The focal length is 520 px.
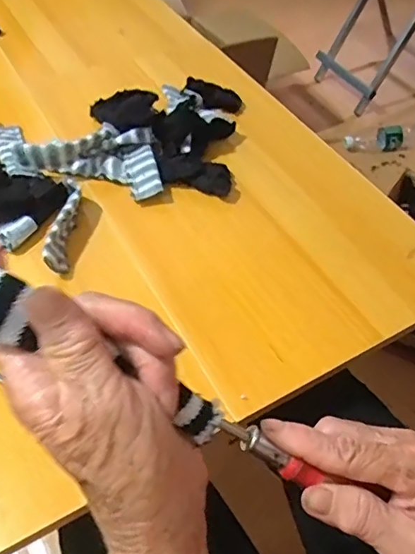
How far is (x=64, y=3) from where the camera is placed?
0.955 meters

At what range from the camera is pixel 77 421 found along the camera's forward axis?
8.42 inches

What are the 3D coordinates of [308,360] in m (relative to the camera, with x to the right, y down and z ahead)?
(0.092, 0.076, 0.457)

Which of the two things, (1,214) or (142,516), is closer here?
(142,516)

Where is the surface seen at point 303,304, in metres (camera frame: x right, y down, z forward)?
(0.094, 0.027, 0.498)

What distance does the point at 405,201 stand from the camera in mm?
1138

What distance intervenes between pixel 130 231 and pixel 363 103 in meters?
1.280

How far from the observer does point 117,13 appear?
92.7 centimetres

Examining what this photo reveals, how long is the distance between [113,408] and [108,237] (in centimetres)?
37.0

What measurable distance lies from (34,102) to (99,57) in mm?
147

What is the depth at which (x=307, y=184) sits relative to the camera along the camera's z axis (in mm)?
611

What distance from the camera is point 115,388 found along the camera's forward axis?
0.710 feet

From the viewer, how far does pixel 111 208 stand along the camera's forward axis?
1.931 feet

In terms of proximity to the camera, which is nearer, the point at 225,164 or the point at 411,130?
the point at 225,164

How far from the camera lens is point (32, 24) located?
902mm

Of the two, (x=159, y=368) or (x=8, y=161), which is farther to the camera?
(x=8, y=161)

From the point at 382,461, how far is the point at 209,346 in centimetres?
22.8

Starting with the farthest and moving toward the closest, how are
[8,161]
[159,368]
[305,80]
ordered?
[305,80], [8,161], [159,368]

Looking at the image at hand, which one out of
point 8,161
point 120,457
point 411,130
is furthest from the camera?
point 411,130

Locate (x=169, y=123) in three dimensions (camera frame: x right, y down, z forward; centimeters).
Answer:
(-4.3, -17.9, 62.3)

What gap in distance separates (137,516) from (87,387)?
0.188 ft

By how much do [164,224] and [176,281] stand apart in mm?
86

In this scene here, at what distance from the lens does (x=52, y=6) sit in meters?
0.944
